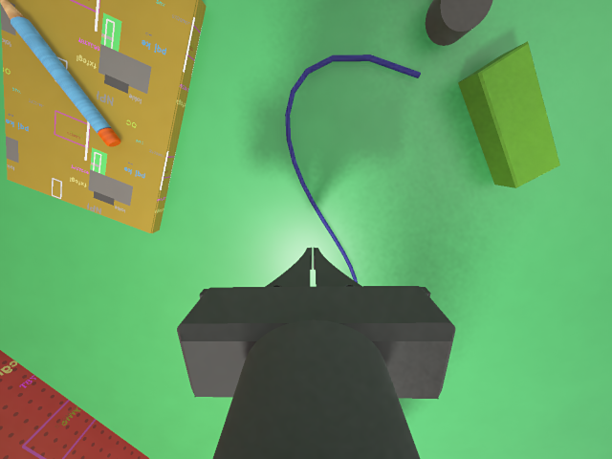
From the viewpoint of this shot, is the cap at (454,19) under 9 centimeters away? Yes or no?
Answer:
No.
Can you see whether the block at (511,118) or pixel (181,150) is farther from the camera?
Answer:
Ranking the block at (511,118) and pixel (181,150) by depth, the farther comes out as pixel (181,150).
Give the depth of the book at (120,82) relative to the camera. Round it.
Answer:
The photo places the book at (120,82) at a depth of 17 centimeters.
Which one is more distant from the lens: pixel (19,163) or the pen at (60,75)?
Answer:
Out of pixel (19,163) and the pen at (60,75), the one further from the camera is pixel (19,163).
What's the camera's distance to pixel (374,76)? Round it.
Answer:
Relative to the camera, pixel (374,76) sits at a depth of 18 centimeters.
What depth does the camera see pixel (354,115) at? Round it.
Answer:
The distance between the lens and pixel (354,115) is 19 centimeters.
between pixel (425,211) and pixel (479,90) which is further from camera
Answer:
Of pixel (425,211) and pixel (479,90), the more distant from the viewpoint is pixel (425,211).
